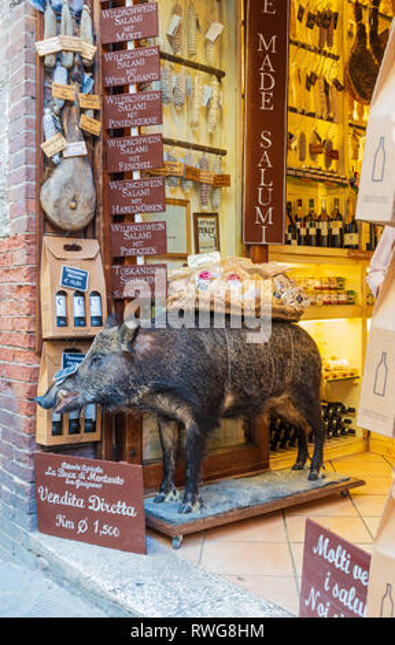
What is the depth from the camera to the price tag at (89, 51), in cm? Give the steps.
Edges: (85, 41), (85, 62)
True size across the line of sight: about 10.8 cm
Size in the image = 62 - 41 = 21 px
Focal length: about 640 px
Distance from the camera = focal length * true size / size in the image = 640 * 10.8 / 21 = 329.1 cm
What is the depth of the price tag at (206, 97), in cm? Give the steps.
Edges: (208, 85), (205, 107)
True size across the line of sight: about 14.4 cm
Size in the image = sqrt((208 - 205)^2 + (107 - 85)^2) = 22 px
Distance from the camera = focal length * true size / size in the image = 640 * 14.4 / 22 = 418.9 cm
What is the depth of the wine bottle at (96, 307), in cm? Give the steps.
Edges: (94, 291), (96, 327)
True size across the line of sight: about 19.3 cm
Size in the image = sqrt((96 - 94)^2 + (327 - 291)^2) = 36 px
Distance from the camera = focal length * true size / size in the image = 640 * 19.3 / 36 = 343.1 cm
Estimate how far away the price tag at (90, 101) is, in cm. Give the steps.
Edges: (78, 101), (100, 101)
True size across the line of sight: about 11.3 cm
Size in the image = 100 - 78 = 22 px
Distance from the camera = focal length * true size / size in the image = 640 * 11.3 / 22 = 328.7 cm
